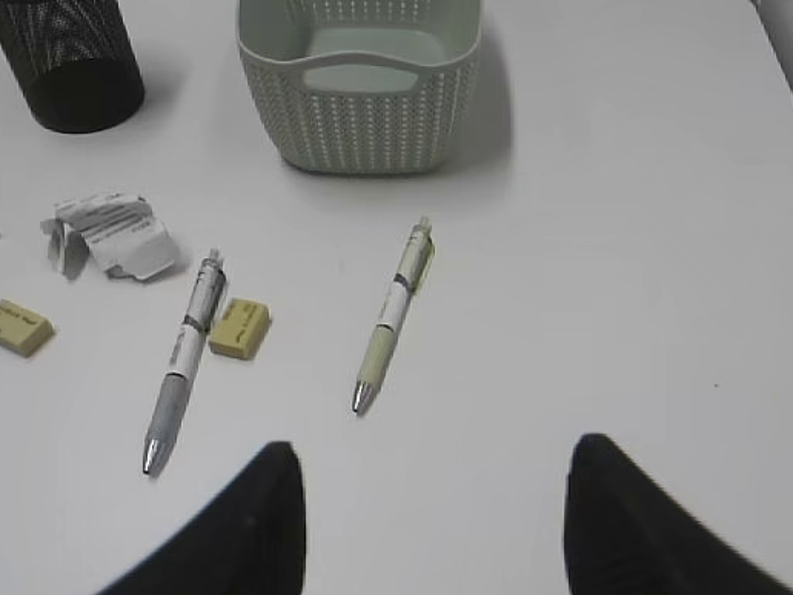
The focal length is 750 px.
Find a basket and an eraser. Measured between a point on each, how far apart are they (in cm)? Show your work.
Basket: at (360, 83), depth ≈ 46.2 cm
Eraser: at (8, 323), depth ≈ 40.2 cm
Gap in the image plane ≈ 23.2 cm
Depth gap = 46.2 − 40.2 = 6.0 cm
Total distance = √(gap in the image plane² + depth gap²) = √(23.2² + 6.0²) = 24.0 cm
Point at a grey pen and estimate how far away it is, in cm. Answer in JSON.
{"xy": [183, 368], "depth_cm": 39.1}
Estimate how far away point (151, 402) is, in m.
0.389
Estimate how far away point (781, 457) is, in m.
0.383
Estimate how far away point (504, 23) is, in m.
0.613
